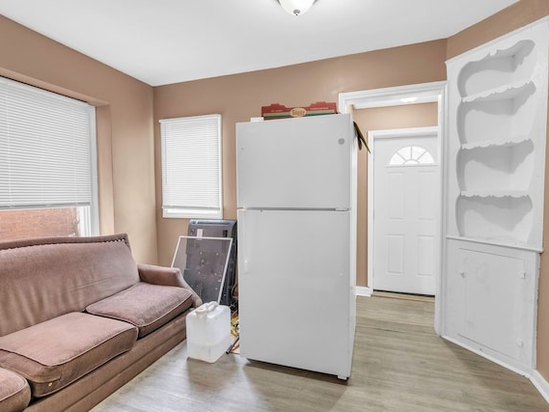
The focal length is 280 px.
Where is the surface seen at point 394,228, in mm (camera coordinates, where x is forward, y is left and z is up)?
(3627, -1559, -288)

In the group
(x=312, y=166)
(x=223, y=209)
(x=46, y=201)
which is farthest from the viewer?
(x=223, y=209)

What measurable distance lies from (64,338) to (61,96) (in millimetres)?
2213

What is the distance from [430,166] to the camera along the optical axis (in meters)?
3.43

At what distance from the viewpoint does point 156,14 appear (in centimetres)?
219

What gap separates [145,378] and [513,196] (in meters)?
2.95

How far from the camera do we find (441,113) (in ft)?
8.11

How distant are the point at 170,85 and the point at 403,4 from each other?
271 cm

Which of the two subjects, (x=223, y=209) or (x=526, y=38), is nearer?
(x=526, y=38)

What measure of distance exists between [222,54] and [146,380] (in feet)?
9.39

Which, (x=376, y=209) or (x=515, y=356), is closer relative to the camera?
(x=515, y=356)

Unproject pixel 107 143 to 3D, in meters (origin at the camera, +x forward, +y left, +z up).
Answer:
(3.08, 1.78, 0.67)

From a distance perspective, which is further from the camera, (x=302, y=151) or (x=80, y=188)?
(x=80, y=188)

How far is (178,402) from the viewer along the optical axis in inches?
70.0

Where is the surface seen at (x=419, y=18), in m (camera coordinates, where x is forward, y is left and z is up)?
(2.20, -1.15, 1.48)

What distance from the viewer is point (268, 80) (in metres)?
3.13

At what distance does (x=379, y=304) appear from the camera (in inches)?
129

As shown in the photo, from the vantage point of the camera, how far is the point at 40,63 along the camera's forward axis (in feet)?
7.99

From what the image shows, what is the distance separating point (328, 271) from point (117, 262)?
197cm

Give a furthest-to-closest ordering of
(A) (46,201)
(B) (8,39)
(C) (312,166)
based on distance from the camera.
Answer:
(A) (46,201) → (B) (8,39) → (C) (312,166)

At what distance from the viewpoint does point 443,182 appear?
2.44 meters

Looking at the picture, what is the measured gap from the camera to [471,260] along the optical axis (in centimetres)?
227

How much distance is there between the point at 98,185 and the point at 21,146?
2.56ft
